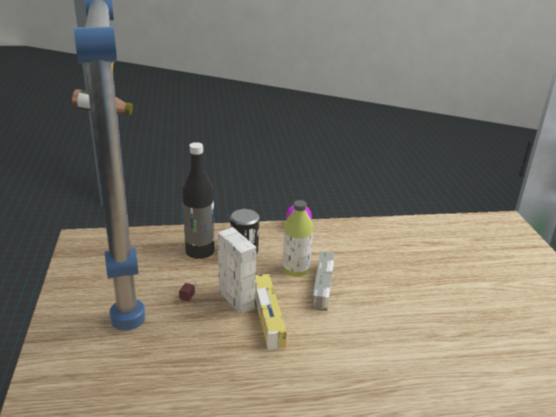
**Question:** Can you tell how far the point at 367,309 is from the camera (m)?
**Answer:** 1.35 m.

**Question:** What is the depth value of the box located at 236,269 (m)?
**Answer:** 1.28 m.

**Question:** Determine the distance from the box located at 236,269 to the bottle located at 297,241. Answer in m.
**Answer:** 0.19 m.

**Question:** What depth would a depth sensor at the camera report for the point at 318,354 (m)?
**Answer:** 1.22 m.

